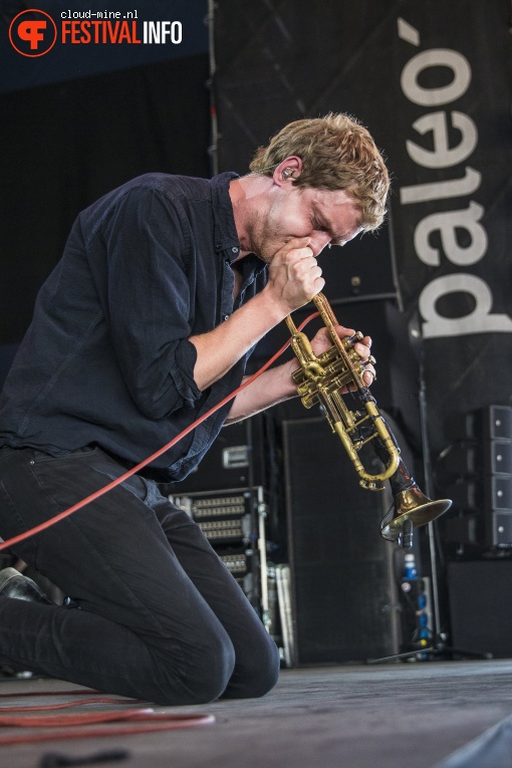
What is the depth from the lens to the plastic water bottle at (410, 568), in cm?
488.7
